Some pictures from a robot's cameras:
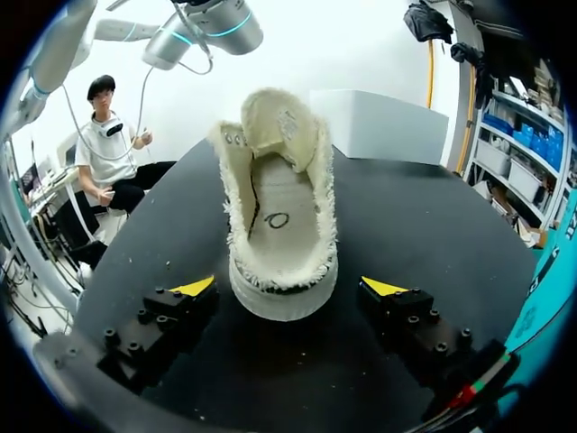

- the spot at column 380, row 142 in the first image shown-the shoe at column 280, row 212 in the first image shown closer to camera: the shoe at column 280, row 212 in the first image shown
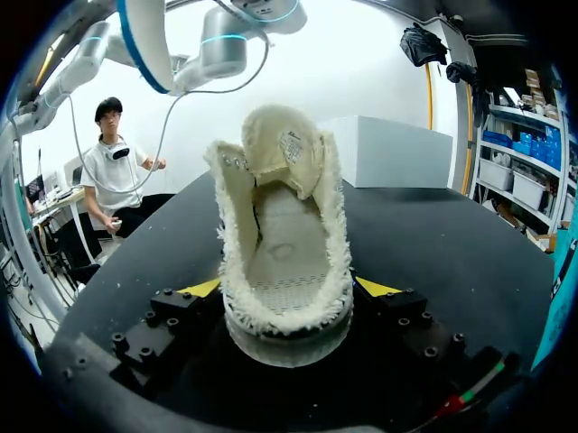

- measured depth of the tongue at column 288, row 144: 16.9 cm
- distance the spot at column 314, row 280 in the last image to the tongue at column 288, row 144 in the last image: 12.1 cm
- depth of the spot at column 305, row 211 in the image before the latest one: 18.8 cm
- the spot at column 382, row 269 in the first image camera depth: 14.2 cm
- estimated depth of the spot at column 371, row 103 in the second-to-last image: 29.3 cm
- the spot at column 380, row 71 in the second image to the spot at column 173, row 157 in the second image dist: 171.6 cm
